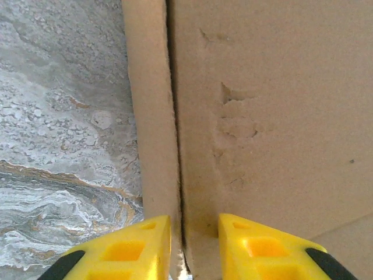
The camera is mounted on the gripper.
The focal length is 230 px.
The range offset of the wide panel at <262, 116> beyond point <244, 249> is 1.0 inches.
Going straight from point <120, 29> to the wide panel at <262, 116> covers 3.3 inches.
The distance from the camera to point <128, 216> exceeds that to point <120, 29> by 1.2 inches.
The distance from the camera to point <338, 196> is 5.0 inches.
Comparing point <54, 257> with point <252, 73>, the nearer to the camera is point <252, 73>.
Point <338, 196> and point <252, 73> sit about 3.7 inches from each other.
